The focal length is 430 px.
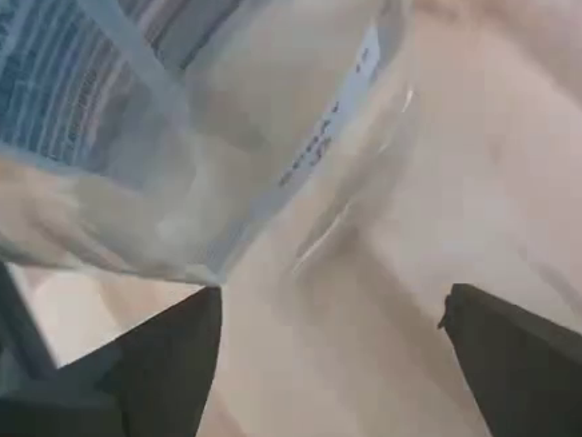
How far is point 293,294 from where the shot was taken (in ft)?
0.559

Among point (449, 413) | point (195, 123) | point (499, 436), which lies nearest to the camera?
point (499, 436)

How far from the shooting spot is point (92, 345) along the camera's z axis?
0.191 metres

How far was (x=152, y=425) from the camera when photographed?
2.59 inches

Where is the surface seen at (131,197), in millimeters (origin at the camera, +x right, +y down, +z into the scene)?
(-71, -9, 193)

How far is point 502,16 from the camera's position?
16.7cm

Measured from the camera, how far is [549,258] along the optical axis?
0.148 meters

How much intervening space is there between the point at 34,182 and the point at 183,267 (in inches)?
3.62

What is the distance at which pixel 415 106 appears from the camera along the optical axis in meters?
0.170

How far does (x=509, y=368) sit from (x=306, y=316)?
9.5 centimetres

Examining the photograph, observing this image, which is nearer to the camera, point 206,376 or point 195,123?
point 206,376

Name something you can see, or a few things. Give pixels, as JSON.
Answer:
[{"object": "bottle", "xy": [134, 132]}]

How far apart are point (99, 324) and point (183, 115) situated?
0.100 meters

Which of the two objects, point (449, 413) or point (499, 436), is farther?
point (449, 413)

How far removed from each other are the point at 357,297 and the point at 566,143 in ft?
0.305

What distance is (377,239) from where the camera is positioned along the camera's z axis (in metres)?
0.165

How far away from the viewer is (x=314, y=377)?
163 millimetres

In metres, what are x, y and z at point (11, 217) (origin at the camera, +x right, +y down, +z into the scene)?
(-0.140, -0.001, 0.215)
